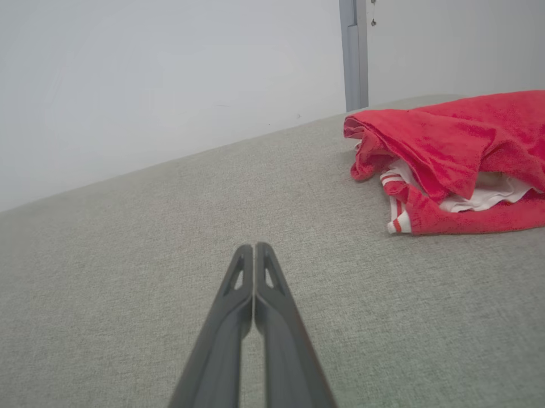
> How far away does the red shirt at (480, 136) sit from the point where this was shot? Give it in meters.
The camera is 0.19 m from the red shirt at (480, 136).
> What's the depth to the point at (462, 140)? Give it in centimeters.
I'd say 19 cm.
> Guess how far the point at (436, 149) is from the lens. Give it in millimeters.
Depth: 206 mm.
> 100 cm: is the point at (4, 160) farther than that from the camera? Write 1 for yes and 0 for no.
0
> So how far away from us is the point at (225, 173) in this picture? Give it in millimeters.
Depth: 335 mm.
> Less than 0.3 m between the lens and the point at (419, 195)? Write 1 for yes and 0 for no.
1
